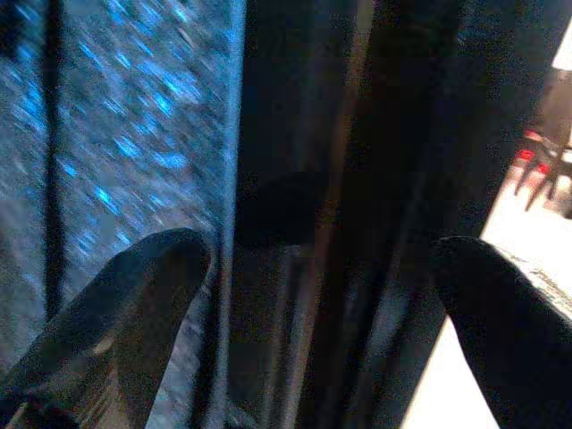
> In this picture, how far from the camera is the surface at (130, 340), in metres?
It's about 0.062 m away.
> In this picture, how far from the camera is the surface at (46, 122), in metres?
It's about 0.108 m away.
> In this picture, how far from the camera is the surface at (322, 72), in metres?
It's about 0.095 m away.
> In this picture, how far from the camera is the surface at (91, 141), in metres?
It's about 0.104 m away.
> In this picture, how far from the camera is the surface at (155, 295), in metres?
It's about 0.070 m away.
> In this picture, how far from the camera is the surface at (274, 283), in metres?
It's about 0.122 m away.
